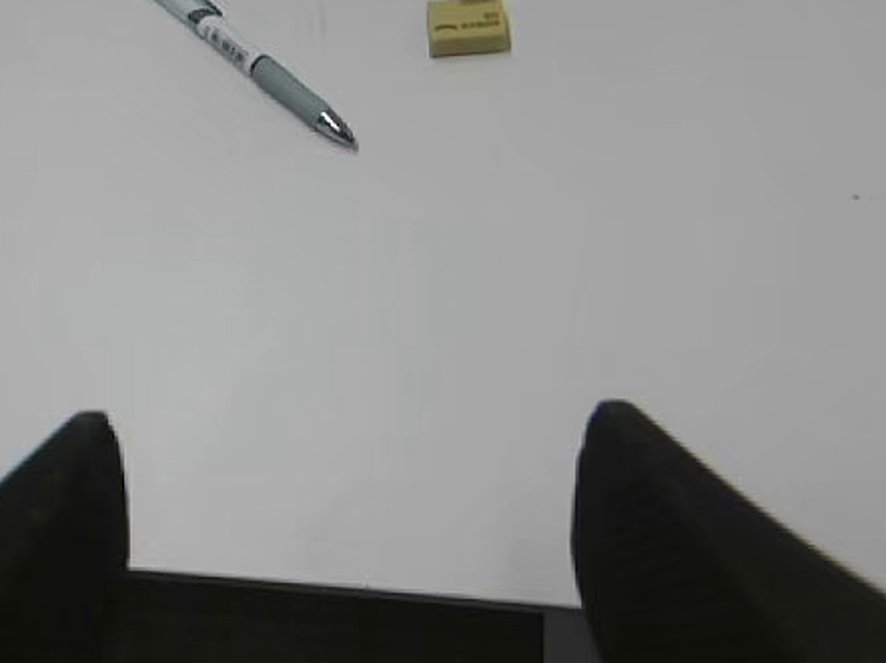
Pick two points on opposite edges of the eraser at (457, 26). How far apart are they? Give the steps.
Physical size ≈ 3.3 cm
Edge pixels: (427, 29), (507, 23)
Size in the image = √((507 - 427)² + (29 - 23)²) = 80 px
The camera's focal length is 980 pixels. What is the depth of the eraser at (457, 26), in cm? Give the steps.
Depth = focal length · physical size / size in the image = 980 · 3.3 / 80 = 40.4 cm
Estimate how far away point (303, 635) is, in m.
0.99
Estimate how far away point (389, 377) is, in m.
0.35
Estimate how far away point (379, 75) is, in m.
0.41
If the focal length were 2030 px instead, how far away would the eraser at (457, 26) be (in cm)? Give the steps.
Depth = focal length · physical size / size in the image = 2030 · 3.3 / 80 = 83.7 cm
